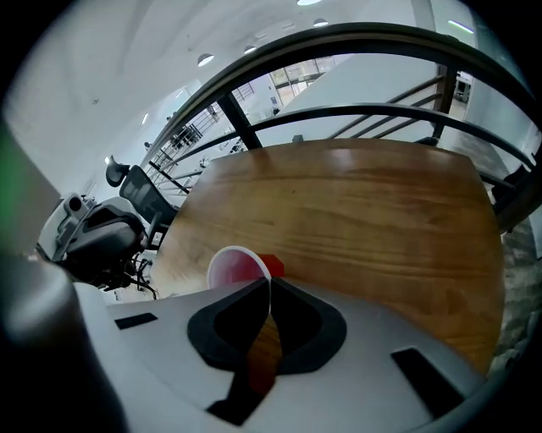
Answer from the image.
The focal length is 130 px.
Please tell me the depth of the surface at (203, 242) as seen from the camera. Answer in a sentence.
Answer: The estimated depth of the surface at (203, 242) from the camera is 0.330 meters.
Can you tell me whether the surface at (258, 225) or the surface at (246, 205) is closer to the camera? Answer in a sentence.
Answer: The surface at (258, 225) and the surface at (246, 205) differ in depth, and the closer of them is the surface at (258, 225).
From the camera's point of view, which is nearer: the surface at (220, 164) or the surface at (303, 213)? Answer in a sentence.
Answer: From the camera's viewpoint, the closer of the surface at (220, 164) and the surface at (303, 213) is the surface at (303, 213).
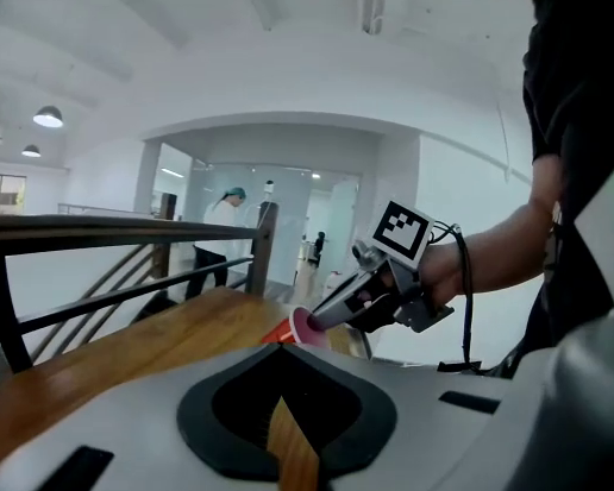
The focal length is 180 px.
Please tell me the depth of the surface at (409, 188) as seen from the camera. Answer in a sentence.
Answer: The estimated depth of the surface at (409, 188) from the camera is 1.655 meters.
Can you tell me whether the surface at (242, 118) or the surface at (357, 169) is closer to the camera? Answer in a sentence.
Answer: The surface at (242, 118) and the surface at (357, 169) differ in depth, and the closer of them is the surface at (242, 118).
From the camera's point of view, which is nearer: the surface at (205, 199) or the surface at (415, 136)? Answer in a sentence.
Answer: From the camera's viewpoint, the closer of the surface at (205, 199) and the surface at (415, 136) is the surface at (415, 136).
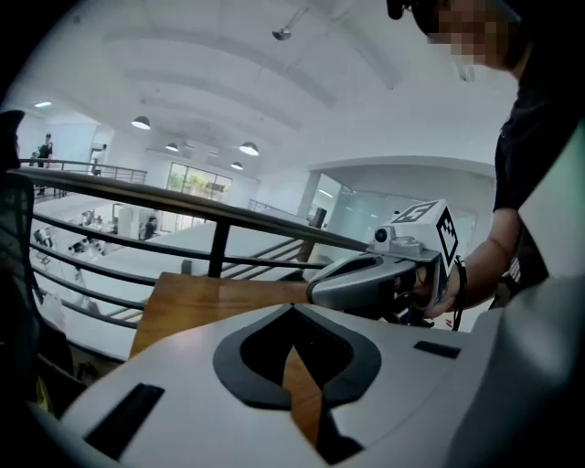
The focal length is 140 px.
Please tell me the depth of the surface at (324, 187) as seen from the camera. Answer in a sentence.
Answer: The estimated depth of the surface at (324, 187) from the camera is 3.760 meters.
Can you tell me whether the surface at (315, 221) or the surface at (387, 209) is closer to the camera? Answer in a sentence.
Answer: The surface at (315, 221) and the surface at (387, 209) differ in depth, and the closer of them is the surface at (315, 221).
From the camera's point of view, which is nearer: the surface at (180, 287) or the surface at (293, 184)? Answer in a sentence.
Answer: From the camera's viewpoint, the closer of the surface at (180, 287) and the surface at (293, 184) is the surface at (180, 287).
